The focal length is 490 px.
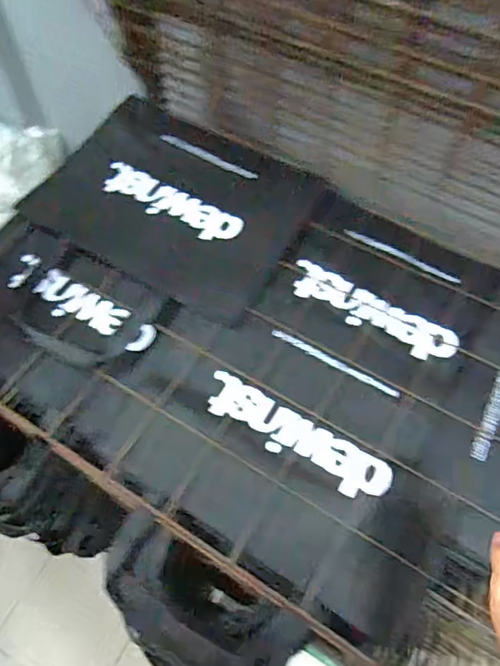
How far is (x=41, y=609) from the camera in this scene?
1411mm

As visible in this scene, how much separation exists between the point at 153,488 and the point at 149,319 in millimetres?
275

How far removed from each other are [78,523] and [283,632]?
0.457 m

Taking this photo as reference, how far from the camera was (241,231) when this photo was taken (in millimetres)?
889

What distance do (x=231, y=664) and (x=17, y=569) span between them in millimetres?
1110

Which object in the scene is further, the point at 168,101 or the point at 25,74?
the point at 25,74

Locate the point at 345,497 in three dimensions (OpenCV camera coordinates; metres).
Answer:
(0.129, 0.224, 0.663)

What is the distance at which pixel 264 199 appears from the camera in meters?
0.912

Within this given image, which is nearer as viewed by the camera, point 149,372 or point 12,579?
point 149,372

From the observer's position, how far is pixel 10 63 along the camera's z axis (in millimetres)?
1372

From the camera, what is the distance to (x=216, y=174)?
0.962 meters

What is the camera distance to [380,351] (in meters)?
0.792

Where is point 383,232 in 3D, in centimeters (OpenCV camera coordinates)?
(24.0, -18.0, 87.7)

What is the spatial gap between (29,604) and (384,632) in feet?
4.037

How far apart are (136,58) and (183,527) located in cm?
85.8

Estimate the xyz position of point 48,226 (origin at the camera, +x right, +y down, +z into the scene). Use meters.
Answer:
(-0.378, -0.200, 0.918)

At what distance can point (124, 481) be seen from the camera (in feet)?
2.255

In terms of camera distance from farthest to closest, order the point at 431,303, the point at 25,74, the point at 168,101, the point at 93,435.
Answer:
the point at 25,74 → the point at 168,101 → the point at 431,303 → the point at 93,435

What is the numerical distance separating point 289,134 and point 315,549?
0.713 m

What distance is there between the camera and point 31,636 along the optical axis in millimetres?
1372

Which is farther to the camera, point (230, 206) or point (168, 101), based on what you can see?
point (168, 101)

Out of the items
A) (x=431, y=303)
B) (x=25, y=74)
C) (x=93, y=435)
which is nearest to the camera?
(x=93, y=435)

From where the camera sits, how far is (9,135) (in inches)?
53.97
